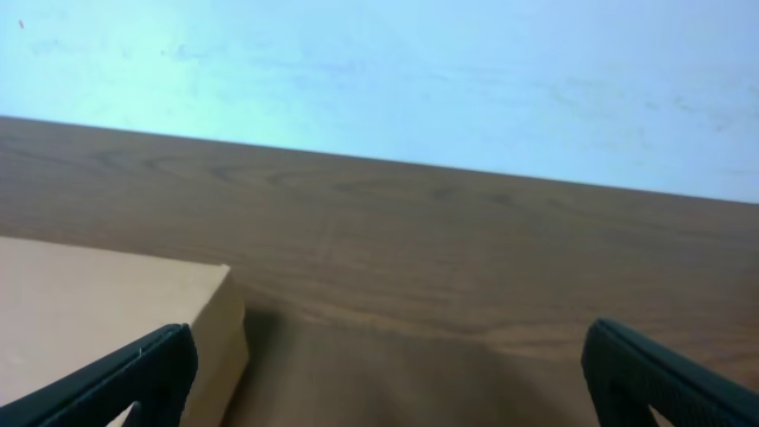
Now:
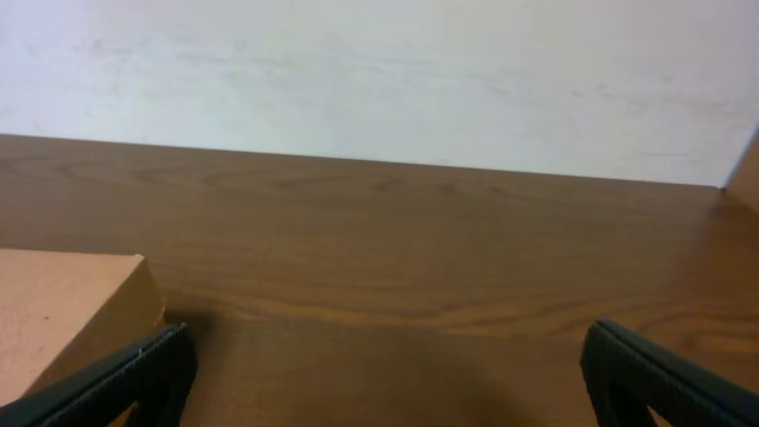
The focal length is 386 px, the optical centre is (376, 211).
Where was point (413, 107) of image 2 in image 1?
[473, 115]
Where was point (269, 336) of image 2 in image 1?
[329, 339]
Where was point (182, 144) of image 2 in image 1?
[249, 142]
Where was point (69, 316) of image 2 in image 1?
[173, 321]
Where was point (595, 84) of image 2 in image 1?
[672, 97]
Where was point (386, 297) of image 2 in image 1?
[438, 309]
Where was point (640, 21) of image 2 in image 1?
[734, 30]
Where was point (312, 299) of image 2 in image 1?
[368, 306]
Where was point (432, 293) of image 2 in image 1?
[483, 309]
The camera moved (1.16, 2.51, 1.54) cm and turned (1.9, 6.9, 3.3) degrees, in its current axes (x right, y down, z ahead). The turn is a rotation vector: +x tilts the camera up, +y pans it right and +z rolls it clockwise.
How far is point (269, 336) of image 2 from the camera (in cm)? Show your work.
In image 1: (329, 339)
Lens distortion: small
Without the rotation = (329, 339) rotated by (-1.9, -6.9, -3.3) degrees = (288, 360)
Parallax in y = 360 − 336 = 24 px
Pixels from centre = 360 − 211 = 149 px
Depth = (focal length × move down − pixels from centre × move ahead) / parallax = (386 × 2.51 − 149 × 1.54) / 24 = (968.86 − 229.46) / 24 = 739.4 / 24 = 30.8 cm
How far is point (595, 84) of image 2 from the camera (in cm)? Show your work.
In image 1: (672, 97)
Lens distortion: small
Without the rotation = (672, 97) rotated by (-1.9, -6.9, -3.3) degrees = (596, 105)
Parallax in y = 105 − 84 = 21 px
Pixels from centre = 105 − 211 = -106 px
Depth = (focal length × move down − pixels from centre × move ahead) / parallax = (386 × 2.51 − (-106) × 1.54) / 21 = (968.86 − (-163.24)) / 21 = 1132.1 / 21 = 53.9 cm
